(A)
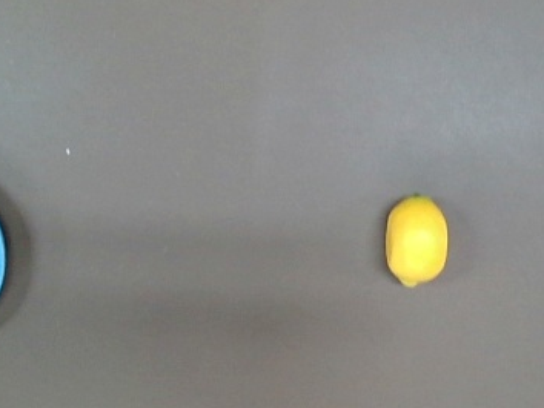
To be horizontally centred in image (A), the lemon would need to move left.
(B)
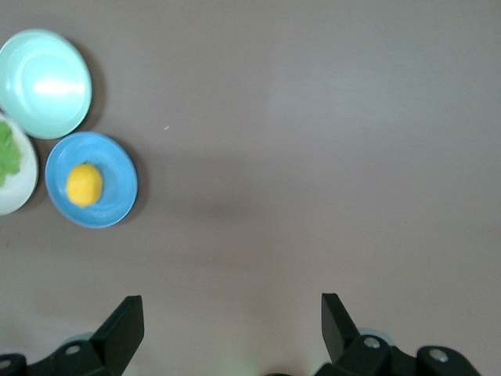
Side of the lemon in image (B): left.
